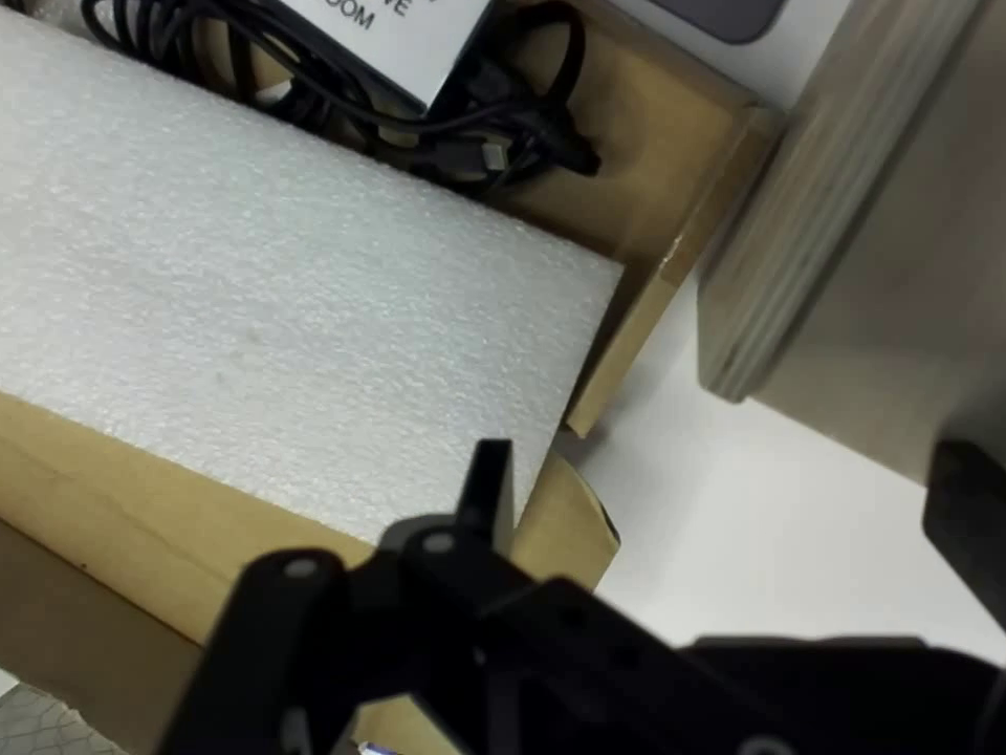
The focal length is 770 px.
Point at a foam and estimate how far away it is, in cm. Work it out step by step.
Location: (241, 297)
Endpoints: (156, 453), (291, 129)
Apparent size = √((291 − 156)² + (453 − 129)²) = 351 px
Real size ≈ 11.0 cm
Depth = focal length × real size ÷ apparent size = 770 × 11.0 ÷ 351 = 24.1 cm
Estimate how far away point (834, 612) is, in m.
0.311
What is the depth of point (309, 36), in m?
0.231
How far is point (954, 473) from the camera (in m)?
0.147
